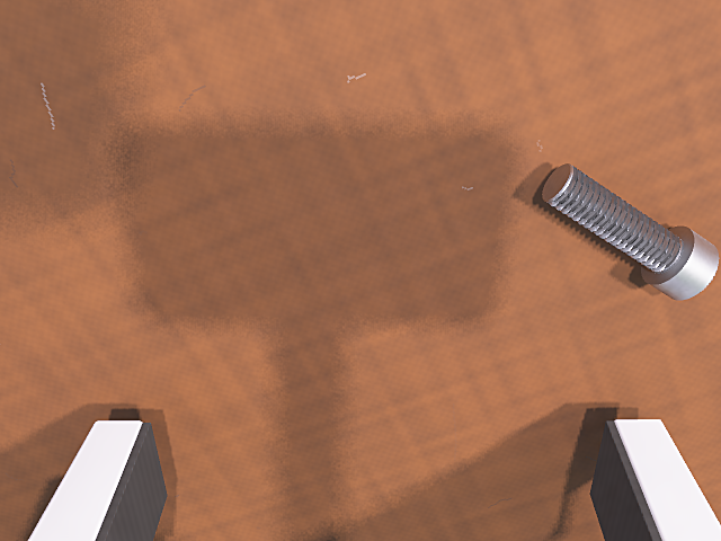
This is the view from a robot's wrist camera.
When you look at this photo, can you tell me which of the two, the spot at (x=464, y=429) or the bolt at pixel (x=635, y=233), is positioned farther away from the camera that took it?
The spot at (x=464, y=429)
depth of the spot at (x=435, y=107)
No need to be exact.
Around 123 mm
How far does the camera sit from the spot at (x=463, y=68)? No need to be exact.
Around 119 mm
